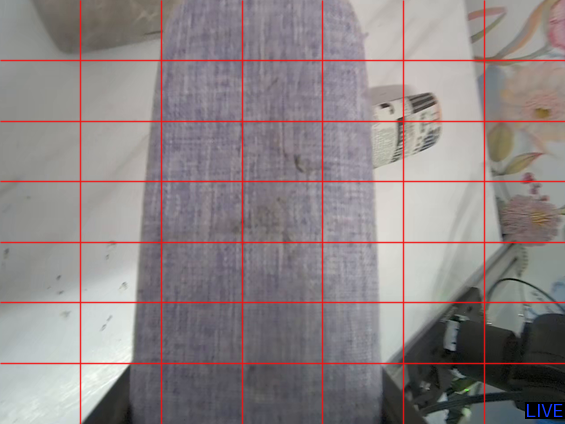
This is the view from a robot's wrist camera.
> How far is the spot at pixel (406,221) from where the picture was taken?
0.374m
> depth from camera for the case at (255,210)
0.068m
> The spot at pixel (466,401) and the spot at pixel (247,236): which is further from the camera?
The spot at pixel (466,401)
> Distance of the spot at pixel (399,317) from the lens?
0.359m
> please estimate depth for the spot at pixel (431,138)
0.353m
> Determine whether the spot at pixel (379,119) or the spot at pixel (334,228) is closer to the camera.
The spot at pixel (334,228)
